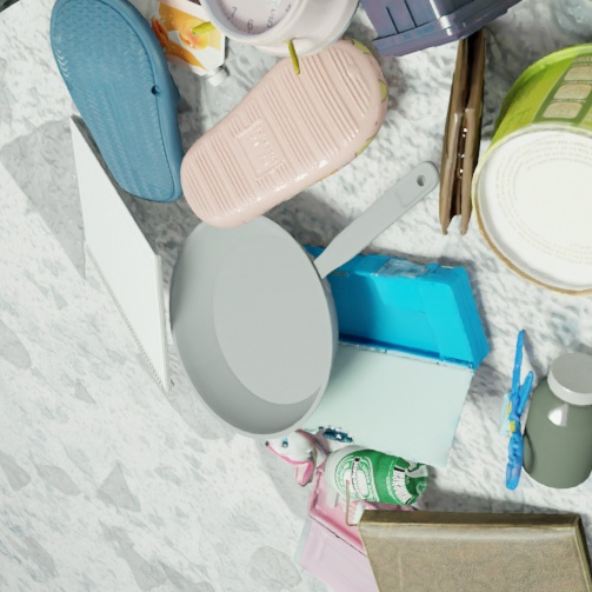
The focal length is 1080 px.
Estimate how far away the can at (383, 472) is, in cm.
104.4
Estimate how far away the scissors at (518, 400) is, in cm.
86.1
